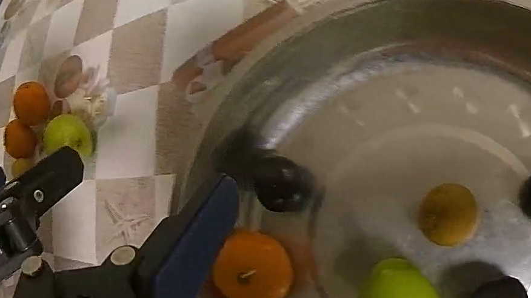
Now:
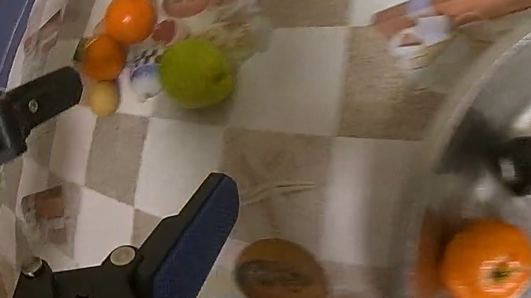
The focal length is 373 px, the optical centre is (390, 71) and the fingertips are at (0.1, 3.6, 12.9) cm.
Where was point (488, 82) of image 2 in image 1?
[222, 113]
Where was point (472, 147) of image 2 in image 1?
[232, 171]
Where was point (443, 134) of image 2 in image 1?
[190, 163]
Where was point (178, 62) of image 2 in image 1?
[53, 134]
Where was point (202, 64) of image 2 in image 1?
[66, 133]
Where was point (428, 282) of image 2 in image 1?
[204, 289]
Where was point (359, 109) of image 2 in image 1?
[167, 151]
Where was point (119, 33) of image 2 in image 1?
[24, 118]
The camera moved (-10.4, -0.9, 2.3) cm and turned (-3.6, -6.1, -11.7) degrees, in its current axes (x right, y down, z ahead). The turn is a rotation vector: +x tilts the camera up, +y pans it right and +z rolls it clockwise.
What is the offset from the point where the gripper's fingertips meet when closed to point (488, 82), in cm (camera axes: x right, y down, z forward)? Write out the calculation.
Same point in image 1: (222, 113)
Lens distortion: too large to triangulate
Depth ≈ 14.9 cm
Right of the camera = (x - centre x) * depth / focal length = (488 - 390) * 14.9 / 373 = 3.9 cm
Down from the camera = (y - centre y) * depth / focal length = (82 - 71) * 14.9 / 373 = 0.4 cm
Offset = (right, down, depth) - fingertips = (3.9, 0.4, 14.9) - (0.1, 3.6, 12.9) = (3.8, -3.2, 2.0) cm
Between the fingers? no
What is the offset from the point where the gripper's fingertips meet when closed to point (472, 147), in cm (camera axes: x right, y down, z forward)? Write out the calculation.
Same point in image 1: (232, 171)
Lens distortion: too large to triangulate
Depth ≈ 15.4 cm
Right of the camera ≈ 3.5 cm
Down from the camera ≈ 3.3 cm
Offset = (right, down, depth) - fingertips = (3.5, 3.3, 15.4) - (0.1, 3.6, 12.9) = (3.4, -0.3, 2.5) cm
Between the fingers? no
